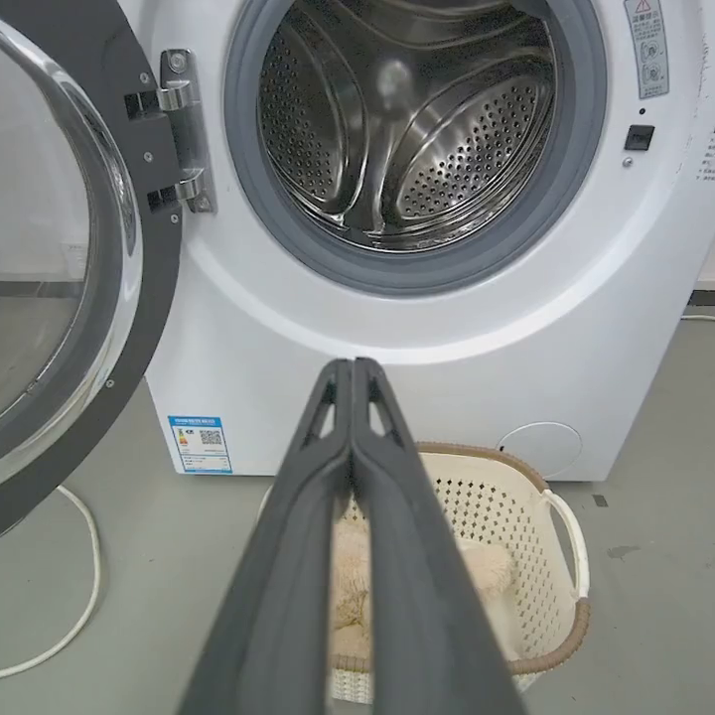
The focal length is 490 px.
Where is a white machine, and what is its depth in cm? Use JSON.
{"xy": [516, 341], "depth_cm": 54.0}
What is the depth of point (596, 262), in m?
0.501
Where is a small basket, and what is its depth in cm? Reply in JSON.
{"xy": [500, 502], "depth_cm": 57.7}
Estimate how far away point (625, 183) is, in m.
0.457
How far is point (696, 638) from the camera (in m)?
0.537
